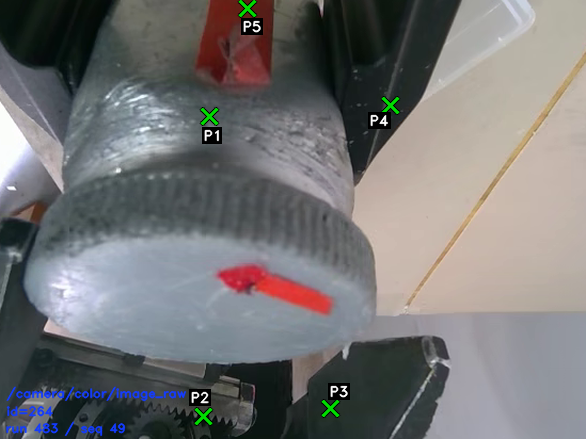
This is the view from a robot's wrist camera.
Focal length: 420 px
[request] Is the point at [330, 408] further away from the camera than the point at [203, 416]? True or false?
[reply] false
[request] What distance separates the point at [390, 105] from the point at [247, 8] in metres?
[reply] approximately 0.026 metres
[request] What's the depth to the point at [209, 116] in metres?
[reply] approximately 0.053 metres
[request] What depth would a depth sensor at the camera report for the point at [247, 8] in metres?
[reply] approximately 0.061 metres
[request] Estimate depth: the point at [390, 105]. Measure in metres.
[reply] approximately 0.066 metres
